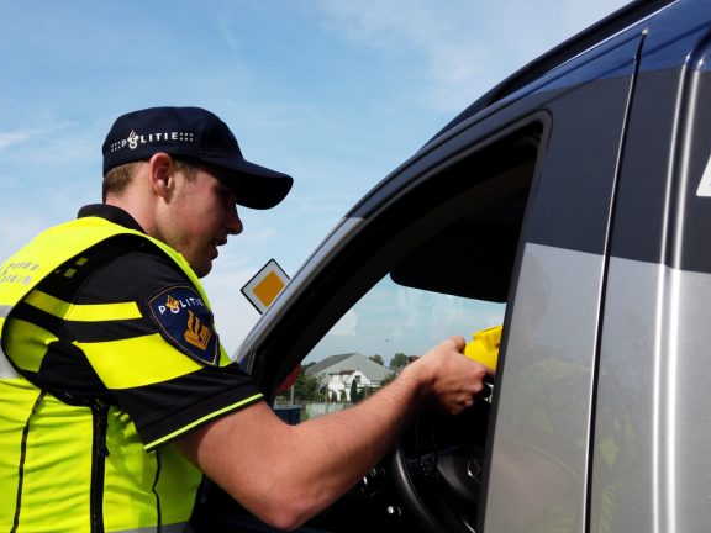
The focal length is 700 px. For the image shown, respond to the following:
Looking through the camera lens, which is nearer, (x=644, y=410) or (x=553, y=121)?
(x=644, y=410)

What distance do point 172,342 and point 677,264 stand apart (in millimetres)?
818

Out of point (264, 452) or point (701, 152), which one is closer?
point (701, 152)

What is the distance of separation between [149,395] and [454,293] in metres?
0.93

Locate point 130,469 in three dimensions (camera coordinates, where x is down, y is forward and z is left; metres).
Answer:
(0.39, 1.32, 0.43)

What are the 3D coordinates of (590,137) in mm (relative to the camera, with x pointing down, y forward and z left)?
(-186, 1019, -338)

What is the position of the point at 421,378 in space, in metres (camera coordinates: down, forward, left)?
(0.22, 1.37, -0.13)

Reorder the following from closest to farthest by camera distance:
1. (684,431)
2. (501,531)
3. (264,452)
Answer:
(684,431), (501,531), (264,452)

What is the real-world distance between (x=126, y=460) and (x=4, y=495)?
237 mm

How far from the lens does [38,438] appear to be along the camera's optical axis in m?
1.29

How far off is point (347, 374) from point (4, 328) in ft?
2.85

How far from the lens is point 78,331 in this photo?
1.26m

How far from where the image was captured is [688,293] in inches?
32.1

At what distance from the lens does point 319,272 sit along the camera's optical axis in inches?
66.8

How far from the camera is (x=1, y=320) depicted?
1270mm

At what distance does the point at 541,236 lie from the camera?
103cm

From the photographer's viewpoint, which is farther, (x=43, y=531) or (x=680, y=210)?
(x=43, y=531)

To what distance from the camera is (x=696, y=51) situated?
0.92m

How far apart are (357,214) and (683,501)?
986 mm

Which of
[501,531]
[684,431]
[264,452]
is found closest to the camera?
[684,431]

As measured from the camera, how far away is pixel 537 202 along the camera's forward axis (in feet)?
3.49

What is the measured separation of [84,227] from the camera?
145 centimetres

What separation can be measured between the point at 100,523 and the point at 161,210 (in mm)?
731
